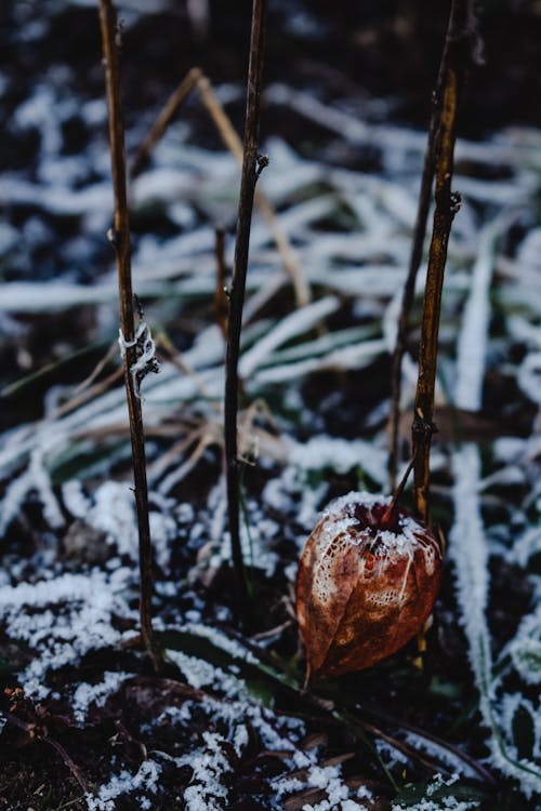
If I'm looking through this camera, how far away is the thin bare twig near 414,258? It's roughly 295mm from the lens.
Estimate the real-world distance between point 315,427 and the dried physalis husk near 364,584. Just about 145mm.
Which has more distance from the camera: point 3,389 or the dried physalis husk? Looks like point 3,389.
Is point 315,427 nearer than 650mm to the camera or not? yes
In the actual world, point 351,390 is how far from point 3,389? Roughly 138mm.
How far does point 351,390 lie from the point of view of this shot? Somewhere near 435mm.
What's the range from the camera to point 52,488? That's 381mm.
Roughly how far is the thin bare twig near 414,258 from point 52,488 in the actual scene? Somewhere around 161mm.
